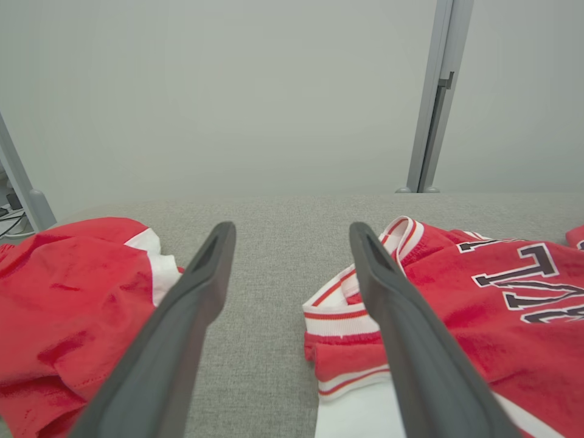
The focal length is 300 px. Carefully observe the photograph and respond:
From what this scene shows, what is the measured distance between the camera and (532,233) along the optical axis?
318 mm

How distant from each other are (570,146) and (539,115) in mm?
122

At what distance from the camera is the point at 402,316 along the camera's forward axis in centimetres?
7.0

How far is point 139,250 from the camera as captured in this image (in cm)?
27.2

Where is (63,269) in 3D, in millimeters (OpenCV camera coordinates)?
(-192, 43, 252)

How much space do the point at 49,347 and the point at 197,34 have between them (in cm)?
60.8

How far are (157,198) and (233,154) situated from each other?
244mm

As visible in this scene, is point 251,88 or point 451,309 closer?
point 451,309

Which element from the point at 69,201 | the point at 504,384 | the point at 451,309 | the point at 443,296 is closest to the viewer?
the point at 504,384

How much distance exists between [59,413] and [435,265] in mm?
270

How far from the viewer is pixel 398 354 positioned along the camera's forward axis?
67mm

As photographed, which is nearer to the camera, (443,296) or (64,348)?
(64,348)

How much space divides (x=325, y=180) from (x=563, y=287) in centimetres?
55.2

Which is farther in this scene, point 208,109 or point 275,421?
point 208,109

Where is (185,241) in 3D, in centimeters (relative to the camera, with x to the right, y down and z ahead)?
(-11.9, 2.5, 33.6)

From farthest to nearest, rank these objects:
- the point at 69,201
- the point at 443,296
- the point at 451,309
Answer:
the point at 69,201 → the point at 443,296 → the point at 451,309

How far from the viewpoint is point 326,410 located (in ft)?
0.578

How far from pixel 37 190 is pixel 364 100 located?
87.7cm

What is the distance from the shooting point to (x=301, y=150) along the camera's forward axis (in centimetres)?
69.3

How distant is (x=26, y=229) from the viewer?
113.9 cm

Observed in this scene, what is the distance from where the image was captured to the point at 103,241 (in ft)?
0.887

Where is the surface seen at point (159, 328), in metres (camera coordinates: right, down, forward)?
(-0.029, 0.024, 0.066)

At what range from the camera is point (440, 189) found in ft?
2.394
